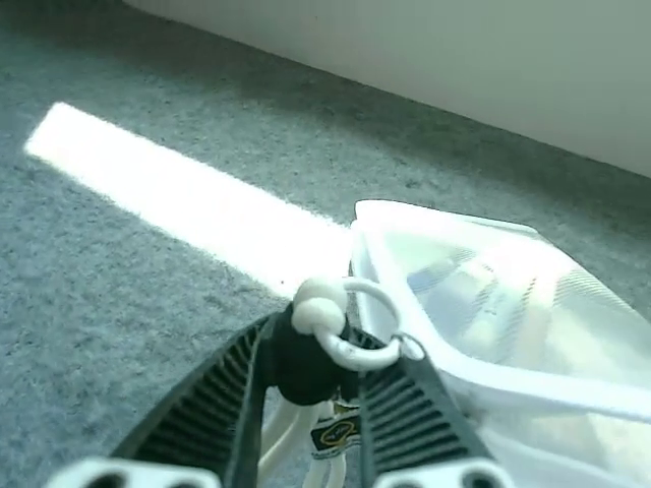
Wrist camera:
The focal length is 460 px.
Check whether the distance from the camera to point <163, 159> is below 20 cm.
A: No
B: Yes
A
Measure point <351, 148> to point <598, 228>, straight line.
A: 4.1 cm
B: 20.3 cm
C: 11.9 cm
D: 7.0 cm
B
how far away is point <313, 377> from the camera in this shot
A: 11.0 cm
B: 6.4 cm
A
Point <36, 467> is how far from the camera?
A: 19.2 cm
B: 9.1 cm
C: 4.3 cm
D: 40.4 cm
A
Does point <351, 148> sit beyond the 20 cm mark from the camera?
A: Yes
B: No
A
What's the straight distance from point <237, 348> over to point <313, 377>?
2.0 cm
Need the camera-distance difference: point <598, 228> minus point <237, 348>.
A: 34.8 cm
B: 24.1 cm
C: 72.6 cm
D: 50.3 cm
B
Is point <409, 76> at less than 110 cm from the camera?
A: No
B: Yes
B
